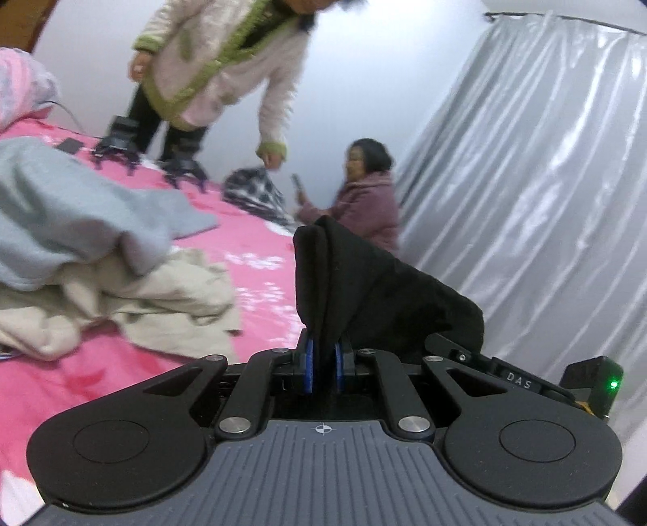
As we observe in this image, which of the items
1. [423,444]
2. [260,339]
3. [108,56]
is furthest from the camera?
[108,56]

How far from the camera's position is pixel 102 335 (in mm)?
284

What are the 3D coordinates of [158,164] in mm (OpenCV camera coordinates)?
(-568, -346, 883)

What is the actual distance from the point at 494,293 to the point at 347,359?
1254 mm

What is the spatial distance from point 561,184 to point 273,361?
1404 millimetres

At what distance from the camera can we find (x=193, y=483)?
41 mm

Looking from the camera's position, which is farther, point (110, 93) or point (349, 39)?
point (349, 39)

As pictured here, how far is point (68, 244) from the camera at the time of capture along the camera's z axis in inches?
9.22

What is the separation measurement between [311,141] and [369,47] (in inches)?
28.49

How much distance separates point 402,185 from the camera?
69.55 inches

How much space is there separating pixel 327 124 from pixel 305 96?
0.220 meters

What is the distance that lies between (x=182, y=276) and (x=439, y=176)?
1540 mm

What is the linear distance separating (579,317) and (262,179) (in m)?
1.218

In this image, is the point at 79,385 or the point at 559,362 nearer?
the point at 79,385

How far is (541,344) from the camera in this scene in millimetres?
874

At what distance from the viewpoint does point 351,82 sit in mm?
1593

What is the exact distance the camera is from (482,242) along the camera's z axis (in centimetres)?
125.0

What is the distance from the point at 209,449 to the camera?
5.2 cm

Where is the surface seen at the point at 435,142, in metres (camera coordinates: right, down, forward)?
(0.683, -0.760, 1.675)

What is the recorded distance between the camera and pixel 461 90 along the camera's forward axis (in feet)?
5.299

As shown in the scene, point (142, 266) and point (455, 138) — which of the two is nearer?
point (142, 266)

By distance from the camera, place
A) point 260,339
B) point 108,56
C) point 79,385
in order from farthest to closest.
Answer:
point 108,56, point 260,339, point 79,385

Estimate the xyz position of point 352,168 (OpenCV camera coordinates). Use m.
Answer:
(0.123, -0.442, 1.331)
